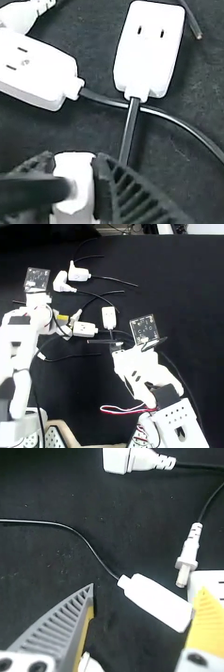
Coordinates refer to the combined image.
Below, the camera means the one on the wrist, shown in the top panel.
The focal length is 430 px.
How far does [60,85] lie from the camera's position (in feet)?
0.70

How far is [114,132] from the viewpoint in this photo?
22.0 centimetres

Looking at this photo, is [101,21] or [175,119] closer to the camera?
[175,119]

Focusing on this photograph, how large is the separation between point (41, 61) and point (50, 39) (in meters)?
0.03

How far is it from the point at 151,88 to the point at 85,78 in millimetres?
41

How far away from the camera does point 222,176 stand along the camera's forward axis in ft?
0.67

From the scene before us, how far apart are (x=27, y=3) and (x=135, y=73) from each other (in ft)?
0.26

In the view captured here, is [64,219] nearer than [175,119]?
Yes

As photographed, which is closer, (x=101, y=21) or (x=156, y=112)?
(x=156, y=112)

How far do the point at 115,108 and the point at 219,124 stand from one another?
0.05m

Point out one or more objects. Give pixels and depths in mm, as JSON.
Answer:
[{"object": "sockets", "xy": [150, 48], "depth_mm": 217}, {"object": "plug", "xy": [75, 205], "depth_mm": 122}]

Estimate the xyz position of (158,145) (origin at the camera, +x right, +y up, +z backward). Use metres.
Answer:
(0.023, -0.017, -0.214)

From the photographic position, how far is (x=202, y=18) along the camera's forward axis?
0.24 m

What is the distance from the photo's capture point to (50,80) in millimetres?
214

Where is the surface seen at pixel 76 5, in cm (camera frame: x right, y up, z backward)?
(-2.1, 6.4, -25.6)

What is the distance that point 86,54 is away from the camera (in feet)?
0.79

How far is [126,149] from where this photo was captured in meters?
0.21

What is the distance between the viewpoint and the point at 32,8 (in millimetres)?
244
